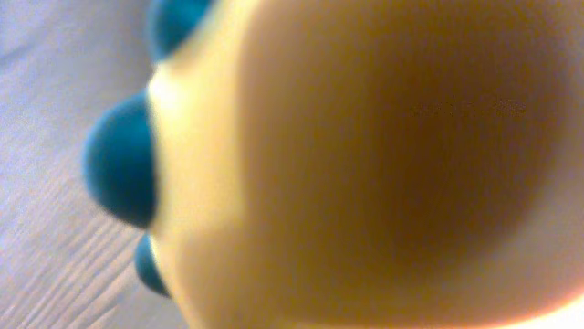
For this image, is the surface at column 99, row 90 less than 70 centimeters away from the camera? Yep.
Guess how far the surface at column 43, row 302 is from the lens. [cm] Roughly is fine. Close to 31 centimeters.
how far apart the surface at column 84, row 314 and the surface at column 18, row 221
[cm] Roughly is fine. roughly 12 centimeters
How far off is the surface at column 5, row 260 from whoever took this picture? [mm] 308 millimeters, roughly.
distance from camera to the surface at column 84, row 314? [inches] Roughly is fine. 12 inches.
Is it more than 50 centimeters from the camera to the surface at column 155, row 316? Nope.
